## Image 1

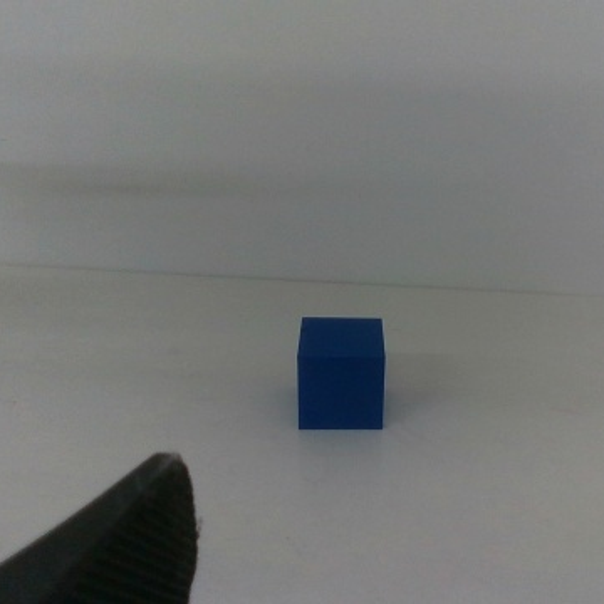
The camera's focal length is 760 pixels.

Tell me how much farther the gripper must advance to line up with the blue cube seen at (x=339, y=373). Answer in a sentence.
To be level with the blue cube seen at (x=339, y=373), the gripper must still advance 11.6 inches.
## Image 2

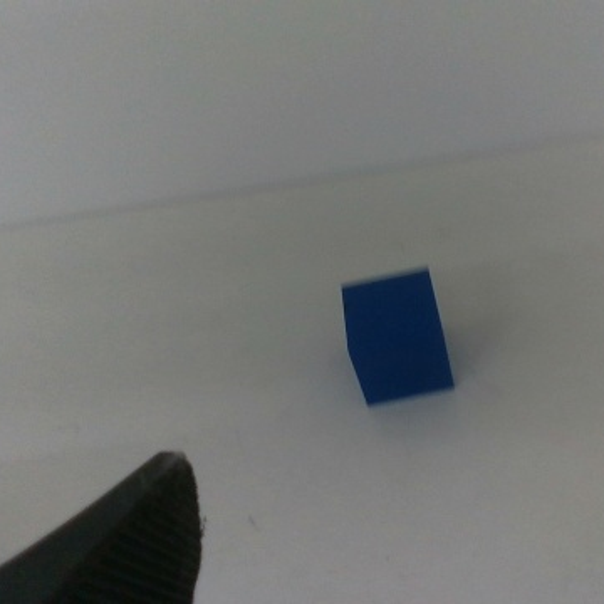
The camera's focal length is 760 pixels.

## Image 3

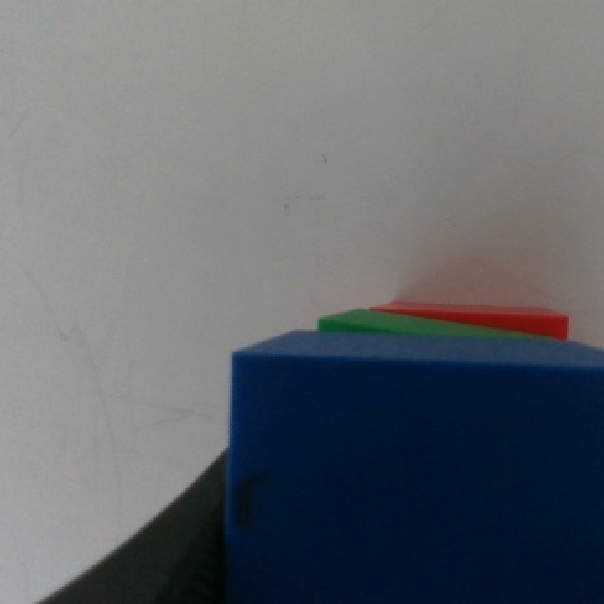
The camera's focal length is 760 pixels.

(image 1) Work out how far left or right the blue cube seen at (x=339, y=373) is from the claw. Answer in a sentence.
Measured left/right from the fingertips, the blue cube seen at (x=339, y=373) sits 1.3 inches to the left.
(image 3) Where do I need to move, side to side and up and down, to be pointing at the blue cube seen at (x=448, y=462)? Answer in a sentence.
The in-plane displacement between the gripper axis and the blue cube seen at (x=448, y=462) amounts to 0.1 inches to the right and 0.8 inches up.
